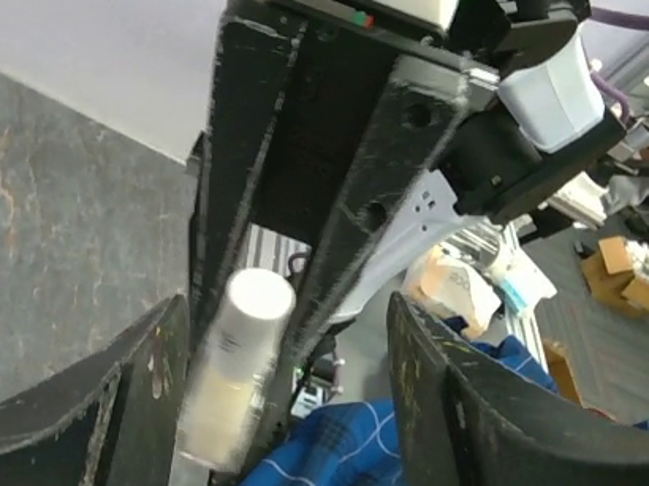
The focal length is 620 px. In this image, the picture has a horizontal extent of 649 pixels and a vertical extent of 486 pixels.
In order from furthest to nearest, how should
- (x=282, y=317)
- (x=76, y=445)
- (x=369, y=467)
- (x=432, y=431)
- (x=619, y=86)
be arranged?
(x=619, y=86), (x=369, y=467), (x=282, y=317), (x=432, y=431), (x=76, y=445)

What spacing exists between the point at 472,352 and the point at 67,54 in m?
0.825

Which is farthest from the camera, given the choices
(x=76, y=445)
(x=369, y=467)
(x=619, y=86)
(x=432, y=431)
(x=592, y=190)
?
(x=592, y=190)

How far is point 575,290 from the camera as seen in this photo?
3132 mm

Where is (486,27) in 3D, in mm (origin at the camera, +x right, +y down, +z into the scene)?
(70, -93, 269)

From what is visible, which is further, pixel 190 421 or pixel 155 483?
pixel 190 421

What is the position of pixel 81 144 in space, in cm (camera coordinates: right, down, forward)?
(-31.3, -12.6, 77.9)

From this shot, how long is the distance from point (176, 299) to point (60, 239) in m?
0.609

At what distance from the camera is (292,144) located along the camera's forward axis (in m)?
0.204

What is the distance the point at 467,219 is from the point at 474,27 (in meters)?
0.281

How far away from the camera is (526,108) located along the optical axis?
0.413 meters

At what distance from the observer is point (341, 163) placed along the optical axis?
20.5 centimetres

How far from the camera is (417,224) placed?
21.75 inches

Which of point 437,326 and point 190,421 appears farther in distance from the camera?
point 190,421

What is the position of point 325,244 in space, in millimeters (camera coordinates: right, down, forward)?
(0, 0, 185)

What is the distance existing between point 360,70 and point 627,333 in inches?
134.88

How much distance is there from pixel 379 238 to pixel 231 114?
0.056 meters

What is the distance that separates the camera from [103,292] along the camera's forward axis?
680mm

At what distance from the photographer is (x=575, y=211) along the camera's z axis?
156.0cm

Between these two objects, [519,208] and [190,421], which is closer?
[190,421]

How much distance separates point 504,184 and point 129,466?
17.86 inches

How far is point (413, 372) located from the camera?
0.376 ft

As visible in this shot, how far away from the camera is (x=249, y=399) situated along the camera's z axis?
0.168 meters
